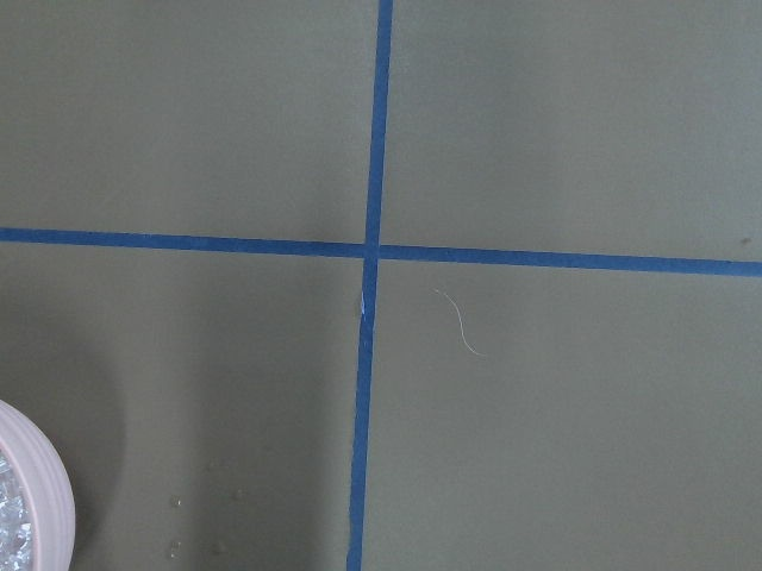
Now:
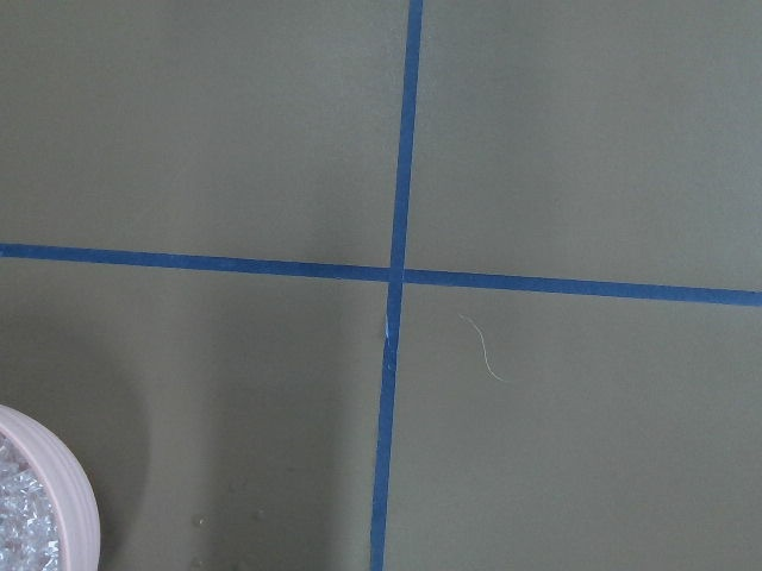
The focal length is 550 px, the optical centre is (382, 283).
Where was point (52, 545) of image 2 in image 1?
[26, 528]
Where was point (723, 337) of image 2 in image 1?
[701, 307]
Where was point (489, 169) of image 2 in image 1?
[464, 142]
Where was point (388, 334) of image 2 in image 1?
[364, 311]
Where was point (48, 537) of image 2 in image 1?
[21, 519]
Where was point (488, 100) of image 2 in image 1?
[462, 72]
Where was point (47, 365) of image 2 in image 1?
[19, 349]
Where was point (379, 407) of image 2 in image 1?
[356, 384]
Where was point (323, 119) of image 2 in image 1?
[295, 94]
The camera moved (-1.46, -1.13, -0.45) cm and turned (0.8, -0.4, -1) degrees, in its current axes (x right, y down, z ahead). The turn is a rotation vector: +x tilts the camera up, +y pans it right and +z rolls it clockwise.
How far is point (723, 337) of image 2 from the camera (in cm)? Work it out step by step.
In image 1: (701, 307)
Lens distortion: small
Without the rotation = (701, 307) rotated by (-0.8, 0.4, 1) degrees = (706, 320)
Shift in x = 706 − 723 = -17 px
Pixels from centre = 706 − 382 = 324 px
Depth = (focal length × move right − pixels from centre × move ahead) ÷ shift = (550 × (-1.46) − 324 × (-0.45)) ÷ (-17) = (-803 − (-145.8)) ÷ (-17) = -657.2 ÷ (-17) = 38.7 cm
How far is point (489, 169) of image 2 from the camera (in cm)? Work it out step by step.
In image 1: (464, 142)
Lens distortion: small
Without the rotation = (464, 142) rotated by (-0.8, 0.4, 1) degrees = (470, 151)
Shift in x = 470 − 489 = -19 px
Pixels from centre = 470 − 382 = 88 px
Depth = (focal length × move right − pixels from centre × move ahead) ÷ shift = (550 × (-1.46) − 88 × (-0.45)) ÷ (-19) = (-803 − (-39.6)) ÷ (-19) = -763.4 ÷ (-19) = 40.2 cm
